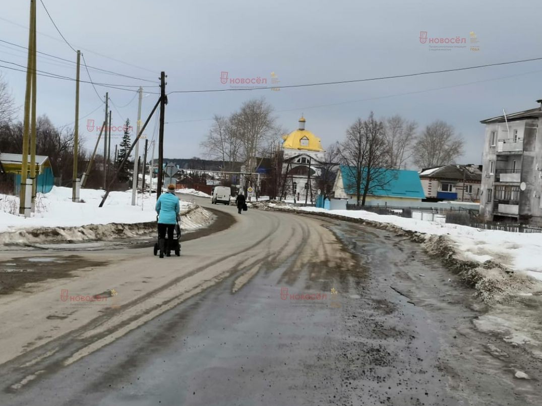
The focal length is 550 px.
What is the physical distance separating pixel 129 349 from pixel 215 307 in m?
2.36

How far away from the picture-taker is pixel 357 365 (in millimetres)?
5378

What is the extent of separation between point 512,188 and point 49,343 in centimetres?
5553

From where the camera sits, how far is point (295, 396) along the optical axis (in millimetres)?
4454

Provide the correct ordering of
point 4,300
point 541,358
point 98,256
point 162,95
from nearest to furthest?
point 541,358
point 4,300
point 98,256
point 162,95

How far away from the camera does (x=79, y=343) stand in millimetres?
5475

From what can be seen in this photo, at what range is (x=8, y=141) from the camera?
2378 inches

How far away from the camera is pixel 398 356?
579 cm

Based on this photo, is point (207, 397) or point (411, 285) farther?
point (411, 285)

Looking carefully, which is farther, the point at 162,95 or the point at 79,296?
the point at 162,95

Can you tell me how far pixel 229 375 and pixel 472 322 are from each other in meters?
4.29

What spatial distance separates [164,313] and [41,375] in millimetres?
2558

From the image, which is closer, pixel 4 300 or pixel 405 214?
pixel 4 300

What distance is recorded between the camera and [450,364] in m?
5.65

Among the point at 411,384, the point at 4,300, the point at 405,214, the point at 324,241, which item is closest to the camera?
the point at 411,384

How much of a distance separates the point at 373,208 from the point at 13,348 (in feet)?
170

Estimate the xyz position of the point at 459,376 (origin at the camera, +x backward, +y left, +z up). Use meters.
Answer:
(-5.28, -1.79, -1.65)

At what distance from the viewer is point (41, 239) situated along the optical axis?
16.6 metres

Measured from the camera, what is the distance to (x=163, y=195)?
43.7ft

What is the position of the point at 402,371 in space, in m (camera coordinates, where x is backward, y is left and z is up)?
(-5.30, -1.25, -1.61)

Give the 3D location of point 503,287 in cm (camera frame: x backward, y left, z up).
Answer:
(-1000, -419, -153)

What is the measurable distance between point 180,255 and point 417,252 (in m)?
8.34

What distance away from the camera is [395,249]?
19131mm
